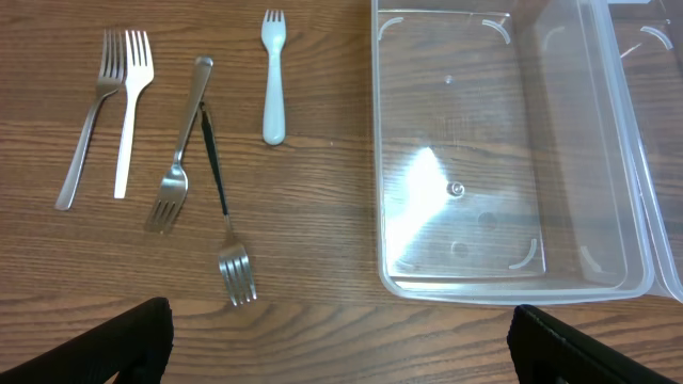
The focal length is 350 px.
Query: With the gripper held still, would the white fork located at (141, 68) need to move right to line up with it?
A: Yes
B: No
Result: A: Yes
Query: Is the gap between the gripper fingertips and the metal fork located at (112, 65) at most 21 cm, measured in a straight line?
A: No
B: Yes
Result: A: No
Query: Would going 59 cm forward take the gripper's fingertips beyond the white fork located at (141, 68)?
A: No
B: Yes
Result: B: Yes
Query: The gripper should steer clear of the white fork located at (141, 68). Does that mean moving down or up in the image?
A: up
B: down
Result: B: down
